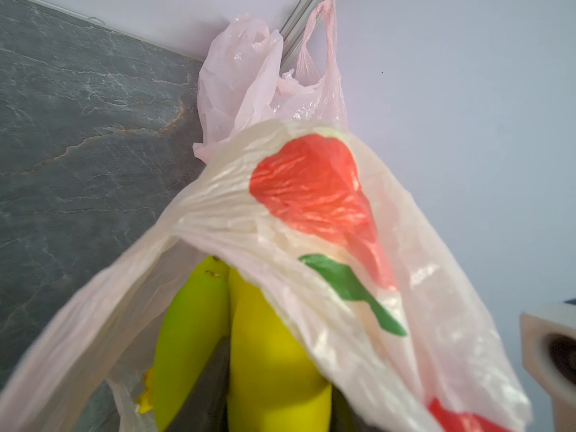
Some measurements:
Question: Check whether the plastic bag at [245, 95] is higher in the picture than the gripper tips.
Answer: yes

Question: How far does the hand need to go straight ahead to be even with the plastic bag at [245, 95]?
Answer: ~232 mm

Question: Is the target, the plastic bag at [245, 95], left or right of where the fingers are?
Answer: left

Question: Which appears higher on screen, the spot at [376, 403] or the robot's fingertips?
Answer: the robot's fingertips

